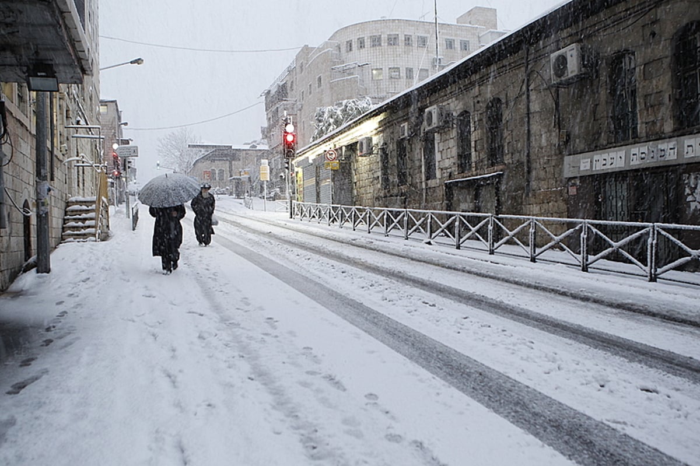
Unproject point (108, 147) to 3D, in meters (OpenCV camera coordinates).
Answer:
(-29.87, -10.52, 58.75)

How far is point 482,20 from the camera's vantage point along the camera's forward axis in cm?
6003

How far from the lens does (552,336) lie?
4766 millimetres

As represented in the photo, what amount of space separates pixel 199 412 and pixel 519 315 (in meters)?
3.92

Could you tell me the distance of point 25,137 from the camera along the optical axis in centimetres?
889

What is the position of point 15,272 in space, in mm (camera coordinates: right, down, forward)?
(-5477, 649, 7785)

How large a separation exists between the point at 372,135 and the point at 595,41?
12860 mm

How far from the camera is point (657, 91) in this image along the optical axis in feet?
32.5

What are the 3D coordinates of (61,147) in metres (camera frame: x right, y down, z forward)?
(-8.67, -2.56, 14.29)

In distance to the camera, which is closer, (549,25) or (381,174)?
(549,25)

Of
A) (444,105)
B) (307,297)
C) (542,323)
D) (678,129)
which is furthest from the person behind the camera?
(444,105)

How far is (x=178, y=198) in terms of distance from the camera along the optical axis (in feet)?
27.2

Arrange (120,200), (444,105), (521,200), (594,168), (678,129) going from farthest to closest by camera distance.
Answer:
(120,200)
(444,105)
(521,200)
(594,168)
(678,129)

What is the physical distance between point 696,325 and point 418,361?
144 inches

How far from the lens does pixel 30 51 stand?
566 cm

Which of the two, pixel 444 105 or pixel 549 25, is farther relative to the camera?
pixel 444 105

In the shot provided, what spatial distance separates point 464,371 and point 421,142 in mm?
16116

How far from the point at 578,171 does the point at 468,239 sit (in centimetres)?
348

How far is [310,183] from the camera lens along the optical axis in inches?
1321

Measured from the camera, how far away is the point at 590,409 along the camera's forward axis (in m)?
3.15

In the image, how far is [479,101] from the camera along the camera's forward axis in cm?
1566

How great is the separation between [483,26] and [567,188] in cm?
5439

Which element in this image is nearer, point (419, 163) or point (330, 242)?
point (330, 242)
